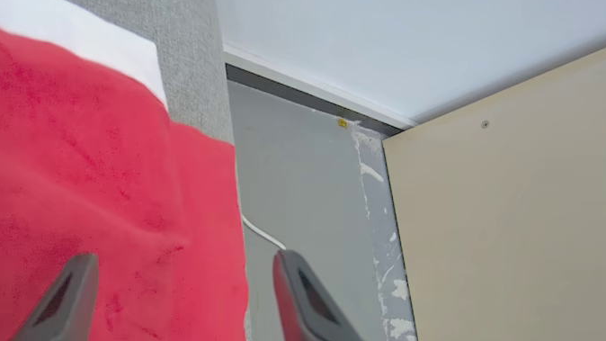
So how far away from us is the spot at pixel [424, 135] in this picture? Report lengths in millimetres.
About 1060mm.
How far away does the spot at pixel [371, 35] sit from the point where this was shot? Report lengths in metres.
Its depth is about 0.758m.
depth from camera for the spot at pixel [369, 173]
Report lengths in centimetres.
The spot at pixel [369, 173] sits about 105.9cm away.
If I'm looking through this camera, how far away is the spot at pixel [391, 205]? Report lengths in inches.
Somewhere near 42.6in.
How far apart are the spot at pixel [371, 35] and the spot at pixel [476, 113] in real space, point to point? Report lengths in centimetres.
I get 35.3cm.
